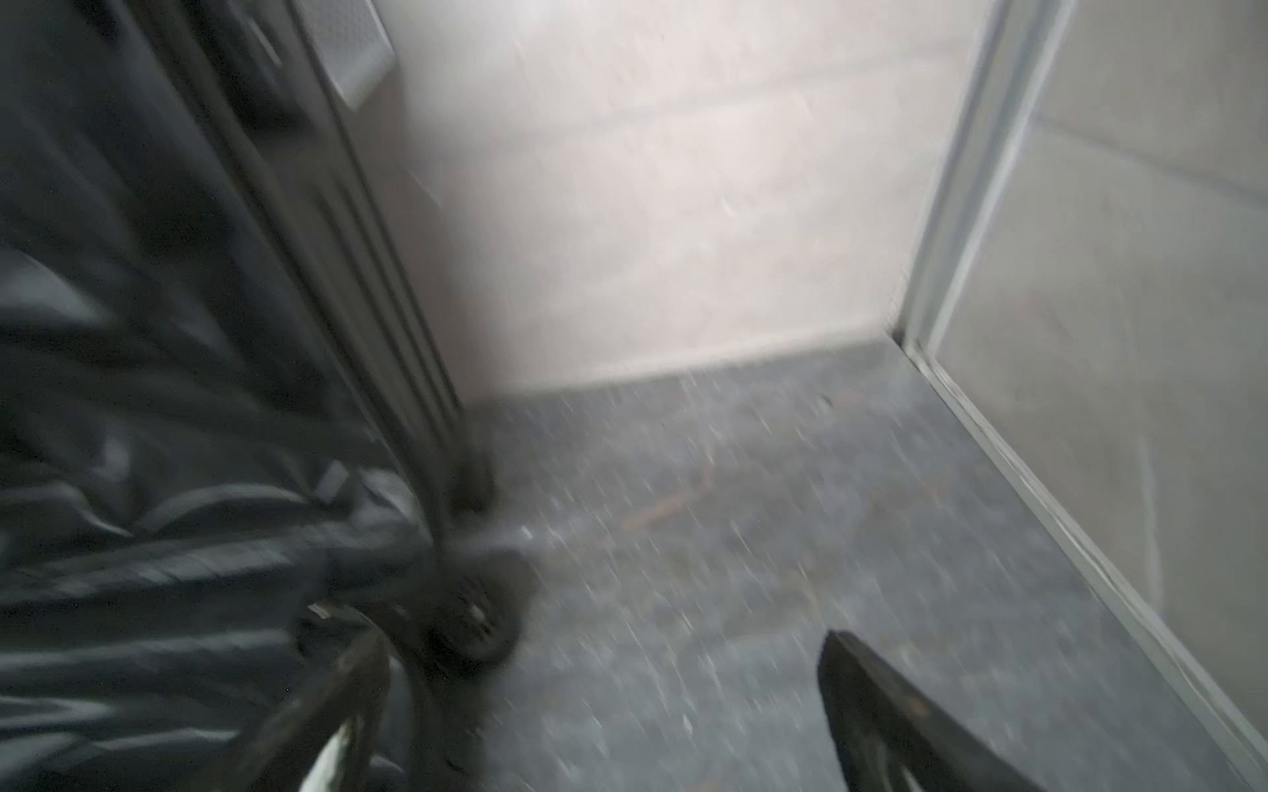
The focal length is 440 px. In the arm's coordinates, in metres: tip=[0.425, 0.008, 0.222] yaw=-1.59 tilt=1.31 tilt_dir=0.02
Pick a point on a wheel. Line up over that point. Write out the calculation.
Wheel: pixel (477, 614)
Going straight down, the gripper lands: below the picture
Offset right in the picture ~ -0.118 m
Offset up in the picture ~ 0.088 m
Picture right, in the arm's axes = (cos(yaw), sin(yaw)) = (cos(-1.59), sin(-1.59)) = (-0.019, -1.000)
Picture up, in the arm's axes = (-sin(yaw), cos(yaw)) = (1.000, -0.019)
Move = offset right * picture right + offset up * picture up = -0.118 * (-0.019, -1.000) + 0.088 * (1.000, -0.019) = (0.090, 0.116) m
Target = tip + move = (0.425, 0.008) + (0.090, 0.116) = (0.515, 0.124) m
Length of the move = sqrt(0.090**2 + 0.116**2) = 0.147 m
Lined up before the move (within 0.02 m)? 0.147 >= 0.02, so no
